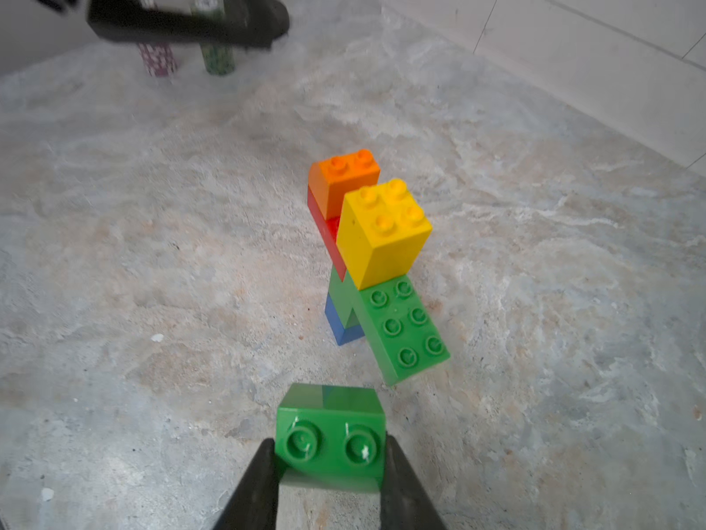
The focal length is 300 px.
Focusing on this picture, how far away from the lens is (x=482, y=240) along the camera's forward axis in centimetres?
33.2

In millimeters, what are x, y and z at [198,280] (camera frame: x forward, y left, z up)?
(260, 143, -13)

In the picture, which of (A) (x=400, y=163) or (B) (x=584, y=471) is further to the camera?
(A) (x=400, y=163)

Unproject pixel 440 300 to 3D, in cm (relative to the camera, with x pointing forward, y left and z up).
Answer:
(28.8, -8.0, -3.2)

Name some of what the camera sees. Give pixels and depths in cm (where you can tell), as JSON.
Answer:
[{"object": "small green brick", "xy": [330, 429], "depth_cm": 8.5}, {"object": "red brick", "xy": [324, 225], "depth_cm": 18.4}, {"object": "blue brick", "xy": [336, 327]}, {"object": "long green brick", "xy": [403, 325], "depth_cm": 15.5}]

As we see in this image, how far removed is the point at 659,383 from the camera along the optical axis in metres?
0.28

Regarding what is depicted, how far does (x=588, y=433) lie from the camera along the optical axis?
9.85 inches

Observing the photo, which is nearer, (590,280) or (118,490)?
(118,490)

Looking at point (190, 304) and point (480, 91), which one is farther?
point (480, 91)

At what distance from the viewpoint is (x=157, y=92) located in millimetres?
379

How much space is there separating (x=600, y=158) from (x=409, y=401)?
40.6cm

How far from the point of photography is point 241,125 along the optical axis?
1.207 ft

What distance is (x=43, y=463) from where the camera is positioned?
6.95 inches

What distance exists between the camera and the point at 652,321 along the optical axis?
12.34 inches

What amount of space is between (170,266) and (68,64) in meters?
0.36

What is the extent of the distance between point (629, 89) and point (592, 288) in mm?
299

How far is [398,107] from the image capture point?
0.43 m

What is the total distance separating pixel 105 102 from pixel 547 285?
0.55 metres
